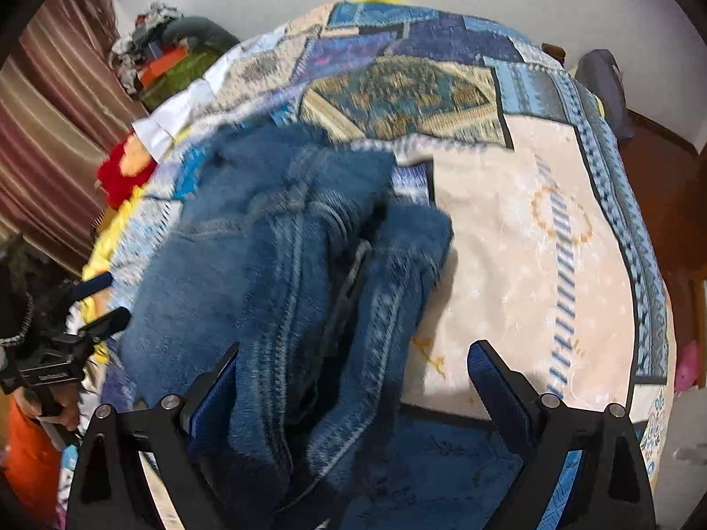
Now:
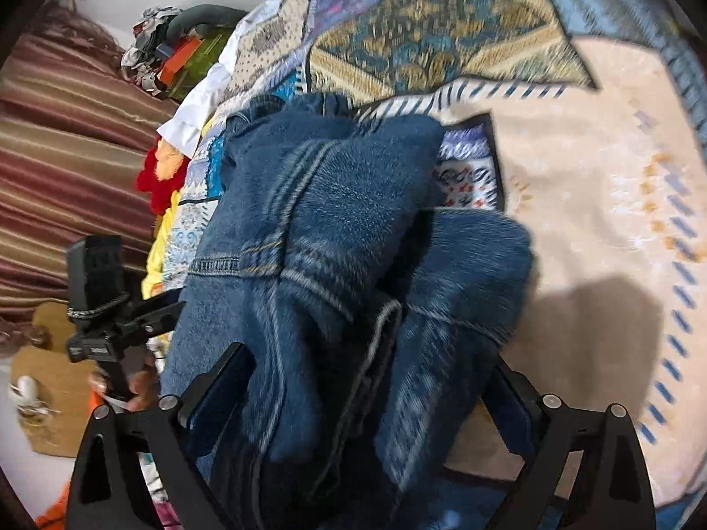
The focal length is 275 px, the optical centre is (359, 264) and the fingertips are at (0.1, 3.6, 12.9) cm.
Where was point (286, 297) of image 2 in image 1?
[314, 216]
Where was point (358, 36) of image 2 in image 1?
[348, 89]
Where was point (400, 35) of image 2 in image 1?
[380, 95]
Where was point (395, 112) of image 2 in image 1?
[366, 147]
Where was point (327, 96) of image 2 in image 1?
[316, 127]
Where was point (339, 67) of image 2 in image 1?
[328, 109]
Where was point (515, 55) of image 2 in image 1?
[458, 123]
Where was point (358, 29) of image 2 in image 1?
[349, 83]
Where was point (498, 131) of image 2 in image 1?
[435, 170]
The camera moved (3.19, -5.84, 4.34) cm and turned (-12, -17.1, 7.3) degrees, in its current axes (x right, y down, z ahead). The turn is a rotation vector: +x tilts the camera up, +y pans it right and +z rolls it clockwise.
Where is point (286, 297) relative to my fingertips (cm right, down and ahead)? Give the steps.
Match in image 1: (314, 216)
Lens distortion: small
Corrected for the turn = (314, 216) rotated by (12, 17.1, -7.3) degrees = (387, 155)
Parallax in y = 155 − 297 = -142 px
Pixels from centre = 155 − 264 = -109 px
Depth = (focal length × move down − pixels from centre × move ahead) / parallax = (275 × (-5.84) − (-109) × 4.34) / (-142) = (-1606 − (-473.06)) / (-142) = -1132.94 / (-142) = 8.0 cm
Right of the camera = (x − centre x) × depth / focal length = (286 − 359) × 8.0 / 275 = -2.1 cm
Down from the camera = (y − centre y) × depth / focal length = (297 − 264) × 8.0 / 275 = 1.0 cm
Offset = (right, down, depth) − fingertips = (-2.1, 1.0, 8.0) − (0.1, 3.6, 12.9) = (-2.2, -2.6, -4.9) cm
If I closed now, would that point be between the fingertips? no
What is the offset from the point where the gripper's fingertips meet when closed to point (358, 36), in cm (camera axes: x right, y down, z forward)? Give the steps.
Match in image 1: (348, 89)
Lens distortion: too large to triangulate
Depth ≈ 17.6 cm
Right of the camera ≈ -0.1 cm
Down from the camera ≈ -19.7 cm
Offset = (right, down, depth) − fingertips = (-0.1, -19.7, 17.6) − (0.1, 3.6, 12.9) = (-0.2, -23.3, 4.7) cm
If I closed now, would that point be between the fingertips? no
